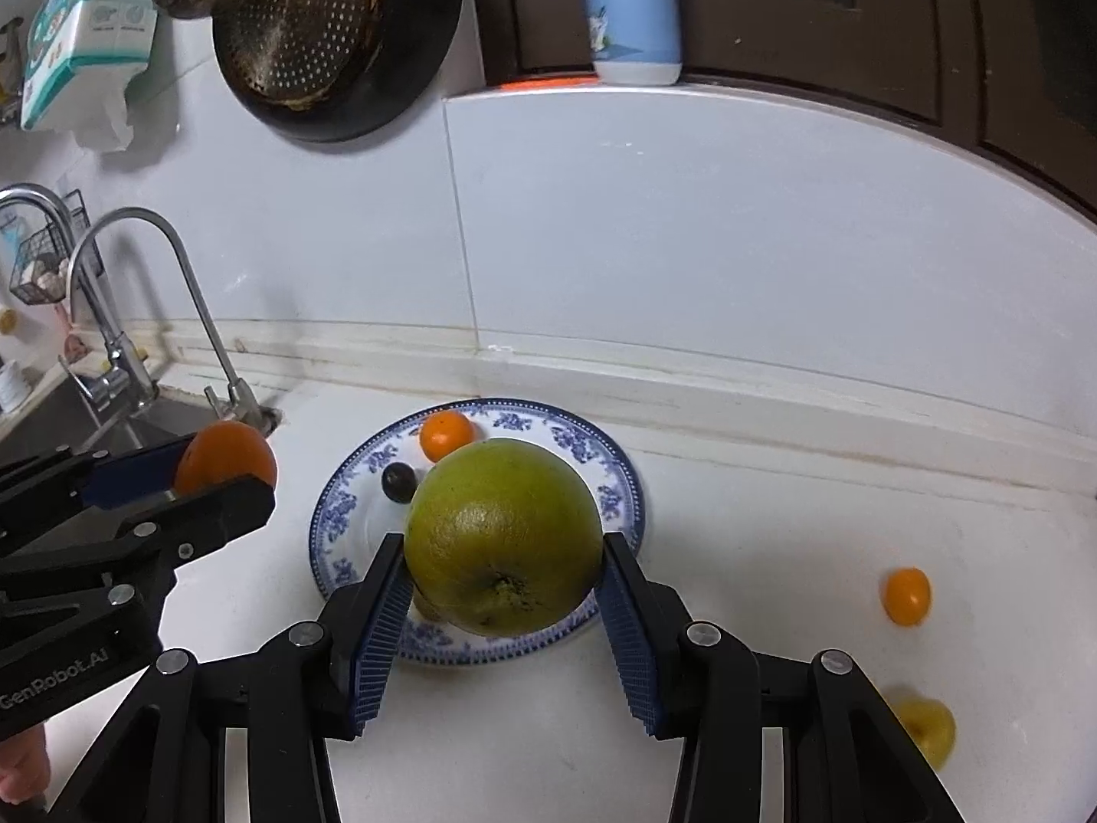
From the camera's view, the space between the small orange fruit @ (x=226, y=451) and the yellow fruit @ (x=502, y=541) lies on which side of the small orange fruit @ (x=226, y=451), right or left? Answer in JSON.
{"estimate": "right"}
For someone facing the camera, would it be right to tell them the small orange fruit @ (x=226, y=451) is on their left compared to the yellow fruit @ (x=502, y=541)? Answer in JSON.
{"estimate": "no"}
